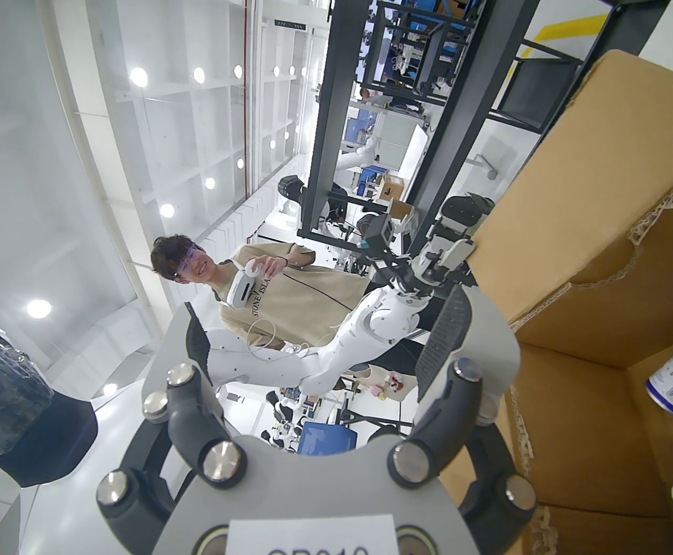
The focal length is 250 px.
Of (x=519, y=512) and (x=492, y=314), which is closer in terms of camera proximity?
(x=519, y=512)

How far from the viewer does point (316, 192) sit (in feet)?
2.337

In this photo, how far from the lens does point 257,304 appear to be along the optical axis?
37.10 inches

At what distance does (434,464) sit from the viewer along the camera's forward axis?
0.182 feet

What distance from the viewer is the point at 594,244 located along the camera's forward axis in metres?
0.168

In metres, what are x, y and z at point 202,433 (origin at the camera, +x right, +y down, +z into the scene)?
(-0.032, 0.040, 0.063)

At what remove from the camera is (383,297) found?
0.492 m

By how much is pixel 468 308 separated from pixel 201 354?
0.099 meters

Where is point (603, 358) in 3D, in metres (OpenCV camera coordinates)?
(0.285, 0.085, 0.244)

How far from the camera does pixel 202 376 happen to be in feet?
0.267

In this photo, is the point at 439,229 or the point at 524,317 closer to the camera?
the point at 524,317

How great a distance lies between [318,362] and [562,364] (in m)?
0.519

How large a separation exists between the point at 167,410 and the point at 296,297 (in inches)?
34.52

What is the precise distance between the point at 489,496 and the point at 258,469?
0.197 ft

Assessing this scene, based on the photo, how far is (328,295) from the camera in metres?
0.953

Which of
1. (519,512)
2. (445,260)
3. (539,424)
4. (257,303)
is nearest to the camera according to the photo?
(519,512)

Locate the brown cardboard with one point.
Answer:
(579, 209)

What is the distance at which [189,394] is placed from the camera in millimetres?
73
